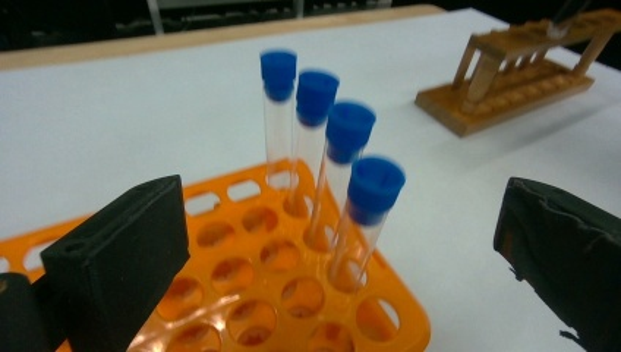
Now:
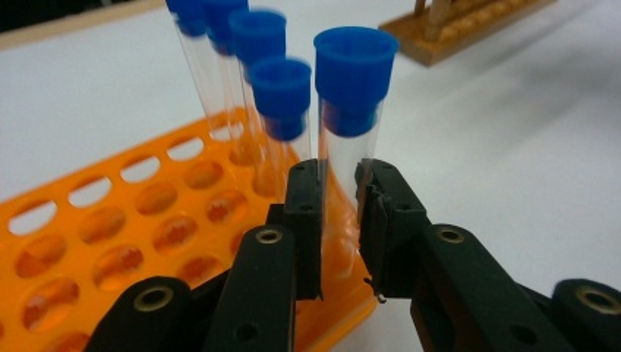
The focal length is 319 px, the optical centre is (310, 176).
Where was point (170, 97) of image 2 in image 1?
[220, 130]
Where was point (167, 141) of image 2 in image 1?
[228, 181]
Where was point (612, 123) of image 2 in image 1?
out of view
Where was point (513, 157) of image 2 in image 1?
hidden
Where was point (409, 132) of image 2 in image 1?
[439, 199]
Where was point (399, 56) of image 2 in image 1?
[434, 123]
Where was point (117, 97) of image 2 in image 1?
[172, 123]
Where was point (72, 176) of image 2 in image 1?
hidden
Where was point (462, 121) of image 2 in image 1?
[490, 195]
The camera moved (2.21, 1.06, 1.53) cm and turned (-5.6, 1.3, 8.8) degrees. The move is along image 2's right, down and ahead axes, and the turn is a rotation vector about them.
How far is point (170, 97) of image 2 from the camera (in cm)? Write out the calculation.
Same point in image 1: (220, 130)
Lens distortion: small
With the camera's turn undone = (220, 130) rotated by (5.6, -1.3, -8.8) degrees = (202, 113)
Parallax in x = 202 - 170 = 32 px
Pixels from centre = 202 - 310 = -108 px
Depth = (focal length · move right - pixels from centre · move ahead) / parallax = (319 · 2.21 - (-108) · 1.53) / 32 = (704.99 - (-165.24)) / 32 = 870.23 / 32 = 27.2 cm
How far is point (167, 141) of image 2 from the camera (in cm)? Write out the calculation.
Same point in image 1: (228, 181)
Lens distortion: small
With the camera's turn undone = (228, 181) rotated by (5.6, -1.3, -8.8) degrees = (219, 163)
Parallax in x = 219 - 167 = 52 px
Pixels from centre = 219 - 310 = -91 px
Depth = (focal length · move right - pixels from centre · move ahead) / parallax = (319 · 2.21 - (-91) · 1.53) / 52 = (704.99 - (-139.23)) / 52 = 844.22 / 52 = 16.2 cm
